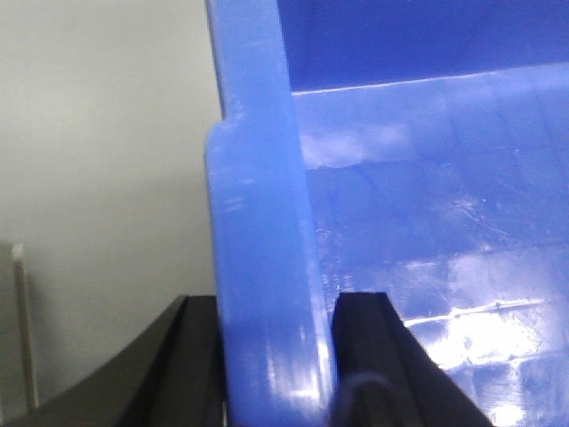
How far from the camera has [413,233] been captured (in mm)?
264

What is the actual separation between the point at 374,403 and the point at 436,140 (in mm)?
236

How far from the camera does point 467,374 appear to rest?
0.25 meters

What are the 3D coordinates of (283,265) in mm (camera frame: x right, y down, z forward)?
(2, 14, 83)

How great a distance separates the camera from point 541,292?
0.885 feet

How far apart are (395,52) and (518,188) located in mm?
119

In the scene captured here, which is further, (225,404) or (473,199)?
(473,199)

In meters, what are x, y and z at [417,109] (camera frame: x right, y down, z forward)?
(0.093, -0.054, 0.287)

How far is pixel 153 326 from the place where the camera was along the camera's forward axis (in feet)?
0.30

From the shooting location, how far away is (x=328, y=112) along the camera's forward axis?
0.29 metres

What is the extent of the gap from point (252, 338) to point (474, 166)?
0.785ft

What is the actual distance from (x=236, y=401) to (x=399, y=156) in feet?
0.73

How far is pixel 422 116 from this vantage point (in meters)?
0.28

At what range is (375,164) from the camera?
10.78 inches

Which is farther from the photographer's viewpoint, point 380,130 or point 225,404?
point 380,130

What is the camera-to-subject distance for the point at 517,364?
0.25m

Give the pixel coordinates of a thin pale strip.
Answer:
(28, 334)

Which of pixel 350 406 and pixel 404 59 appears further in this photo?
pixel 404 59
